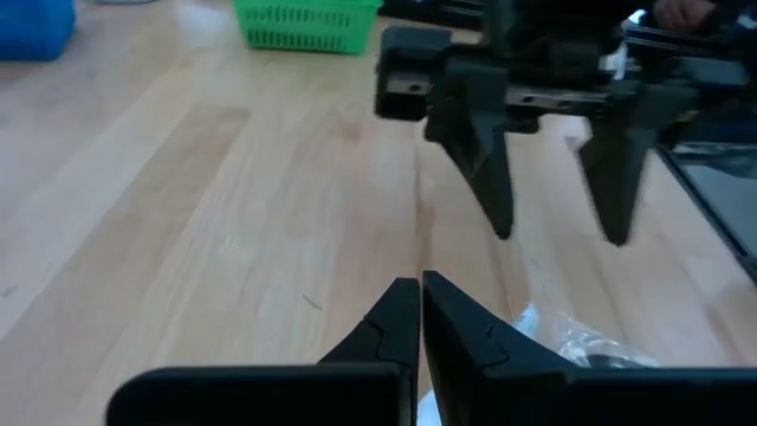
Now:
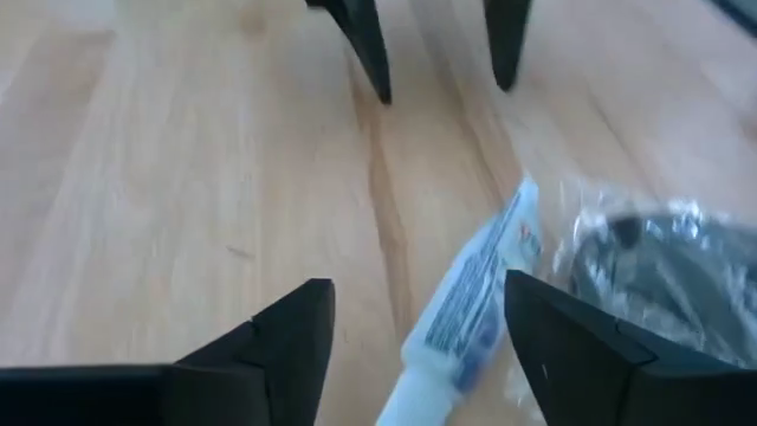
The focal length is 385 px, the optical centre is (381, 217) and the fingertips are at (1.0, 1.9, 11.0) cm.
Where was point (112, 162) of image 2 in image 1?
[231, 206]
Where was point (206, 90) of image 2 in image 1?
[308, 174]
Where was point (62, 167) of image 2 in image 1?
[195, 201]
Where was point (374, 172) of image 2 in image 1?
[420, 269]
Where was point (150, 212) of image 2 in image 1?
[253, 252]
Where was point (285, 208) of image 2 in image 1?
[350, 278]
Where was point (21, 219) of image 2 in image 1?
[159, 233]
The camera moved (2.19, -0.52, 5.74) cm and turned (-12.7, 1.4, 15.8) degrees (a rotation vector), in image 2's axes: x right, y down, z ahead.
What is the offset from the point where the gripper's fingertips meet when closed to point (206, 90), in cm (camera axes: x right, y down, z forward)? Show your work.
Same point in image 1: (308, 174)
Lens distortion: small
With the camera's turn undone = (308, 174) rotated by (12.7, -1.4, -15.8) degrees = (273, 109)
Disparity in x = 273 - 206 = 67 px
Pixels from centre = 273 - 381 = -108 px
Depth = (focal length * move right - pixels from centre * move ahead) / disparity = (385 * 2.19 - (-108) * 5.74) / 67 = (843.15 - (-619.92)) / 67 = 1463.07 / 67 = 21.8 cm
Right of the camera = (x - centre x) * depth / focal length = (206 - 381) * 21.8 / 385 = -9.9 cm
Down from the camera = (y - centre y) * depth / focal length = (90 - 217) * 21.8 / 385 = -7.2 cm
Offset = (right, down, depth) - fingertips = (-9.9, -7.2, 21.8) - (1.0, 1.9, 11.0) = (-10.9, -9.1, 10.8) cm
Would closing now pinch that exact spot? no
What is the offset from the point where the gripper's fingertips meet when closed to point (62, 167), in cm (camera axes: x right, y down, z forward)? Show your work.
Same point in image 1: (195, 201)
Lens distortion: small
With the camera's turn undone = (195, 201) rotated by (12.7, -1.4, -15.8) degrees = (170, 169)
Disparity in x = 170 - 62 = 108 px
Pixels from centre = 170 - 381 = -211 px
Depth = (focal length * move right - pixels from centre * move ahead) / disparity = (385 * 2.19 - (-211) * 5.74) / 108 = (843.15 - (-1211.14)) / 108 = 2054.29 / 108 = 19.0 cm
Right of the camera ≈ -16.0 cm
Down from the camera ≈ -2.5 cm
Offset = (right, down, depth) - fingertips = (-16.0, -2.5, 19.0) - (1.0, 1.9, 11.0) = (-17.0, -4.4, 8.0) cm
Would closing now pinch that exact spot? no
